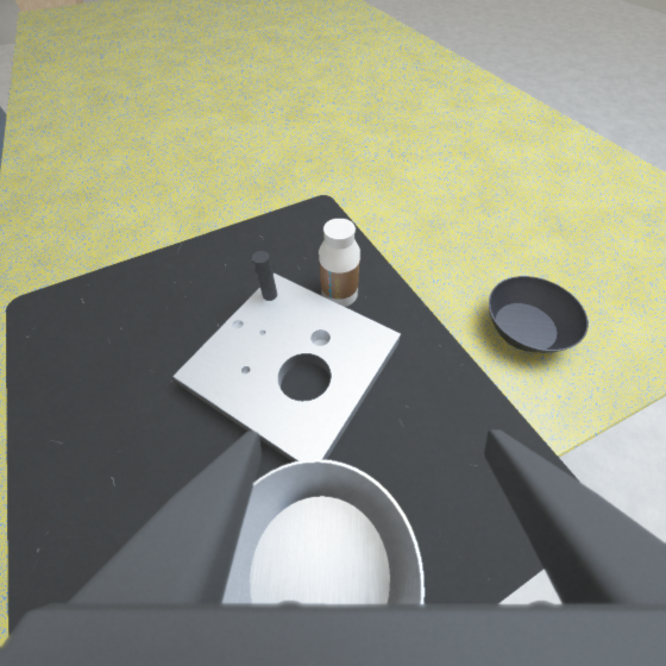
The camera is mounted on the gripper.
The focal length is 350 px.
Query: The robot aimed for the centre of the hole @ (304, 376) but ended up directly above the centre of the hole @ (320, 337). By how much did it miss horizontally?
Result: ~46 mm
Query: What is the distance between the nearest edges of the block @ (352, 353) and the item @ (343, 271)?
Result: ~7 mm
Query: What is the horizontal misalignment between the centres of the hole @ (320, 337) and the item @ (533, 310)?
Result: ~226 mm
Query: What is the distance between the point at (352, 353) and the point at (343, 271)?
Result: ~85 mm
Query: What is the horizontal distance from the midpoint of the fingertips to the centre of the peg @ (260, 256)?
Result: ~240 mm
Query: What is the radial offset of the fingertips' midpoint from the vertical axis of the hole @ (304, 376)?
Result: ~130 mm
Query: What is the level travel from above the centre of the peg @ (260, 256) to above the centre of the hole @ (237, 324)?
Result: ~50 mm
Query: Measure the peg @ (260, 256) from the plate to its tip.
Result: ~58 mm
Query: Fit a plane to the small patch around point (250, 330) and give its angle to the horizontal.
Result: ~0 degrees
